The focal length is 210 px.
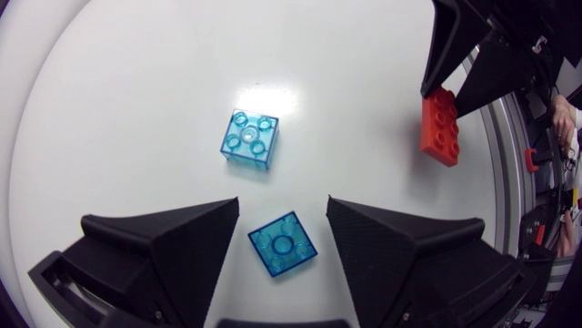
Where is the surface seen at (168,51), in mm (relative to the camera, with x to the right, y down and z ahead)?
(-118, -101, 176)

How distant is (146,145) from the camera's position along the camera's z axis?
146 millimetres

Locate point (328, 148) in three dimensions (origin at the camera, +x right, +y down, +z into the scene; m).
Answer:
(0.034, 0.000, 0.147)

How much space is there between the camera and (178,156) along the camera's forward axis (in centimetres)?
14.4

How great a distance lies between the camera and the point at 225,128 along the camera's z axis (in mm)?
151

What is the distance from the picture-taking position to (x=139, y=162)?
14.2 centimetres

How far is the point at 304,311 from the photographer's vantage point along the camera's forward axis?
0.11 metres

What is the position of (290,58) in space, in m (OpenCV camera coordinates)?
(0.008, -0.079, 0.171)

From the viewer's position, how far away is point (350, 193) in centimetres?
13.8

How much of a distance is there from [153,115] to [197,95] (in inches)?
1.77

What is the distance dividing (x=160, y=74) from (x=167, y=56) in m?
0.02

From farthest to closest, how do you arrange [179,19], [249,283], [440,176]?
1. [179,19]
2. [440,176]
3. [249,283]

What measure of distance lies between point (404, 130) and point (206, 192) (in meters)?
0.16

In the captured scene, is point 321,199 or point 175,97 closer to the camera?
point 321,199

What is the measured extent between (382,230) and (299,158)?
0.284ft

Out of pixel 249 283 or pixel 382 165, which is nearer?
pixel 249 283

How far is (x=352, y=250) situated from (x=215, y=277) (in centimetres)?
6.8

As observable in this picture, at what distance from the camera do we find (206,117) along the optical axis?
0.503 feet

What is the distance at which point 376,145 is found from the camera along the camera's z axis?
14.8cm

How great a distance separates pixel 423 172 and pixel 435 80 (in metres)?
0.08

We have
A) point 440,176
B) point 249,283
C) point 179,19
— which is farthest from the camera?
point 179,19

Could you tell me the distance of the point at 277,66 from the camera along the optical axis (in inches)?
6.61
